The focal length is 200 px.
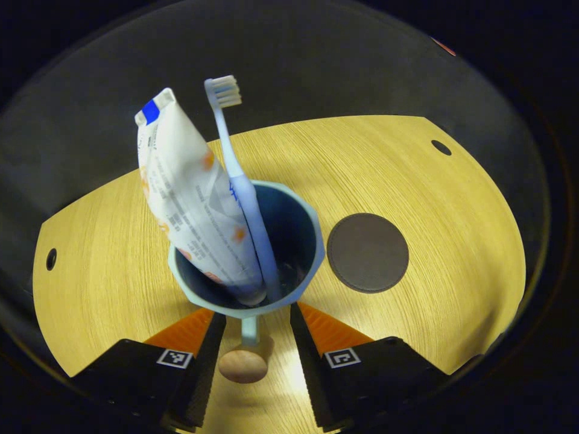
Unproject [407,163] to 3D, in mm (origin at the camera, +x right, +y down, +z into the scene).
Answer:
(223, -110, 296)

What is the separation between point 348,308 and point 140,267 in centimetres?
25.9

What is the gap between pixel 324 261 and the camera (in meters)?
0.205

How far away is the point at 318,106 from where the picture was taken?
29.3cm

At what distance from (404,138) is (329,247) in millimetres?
344

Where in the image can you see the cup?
(296,241)

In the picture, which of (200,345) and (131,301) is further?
(131,301)

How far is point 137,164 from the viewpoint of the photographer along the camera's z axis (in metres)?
0.261

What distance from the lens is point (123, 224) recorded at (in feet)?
0.712

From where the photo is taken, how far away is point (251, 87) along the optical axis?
0.218 meters

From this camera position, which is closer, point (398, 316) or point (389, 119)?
point (398, 316)

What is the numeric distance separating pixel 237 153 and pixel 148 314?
0.300m

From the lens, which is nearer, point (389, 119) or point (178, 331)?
point (178, 331)

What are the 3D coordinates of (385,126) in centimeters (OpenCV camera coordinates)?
(23.1, -23.2, 35.7)

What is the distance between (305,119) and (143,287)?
15.81 inches

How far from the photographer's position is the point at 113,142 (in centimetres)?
18.9

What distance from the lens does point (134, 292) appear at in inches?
6.58

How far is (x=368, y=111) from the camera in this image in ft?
1.081
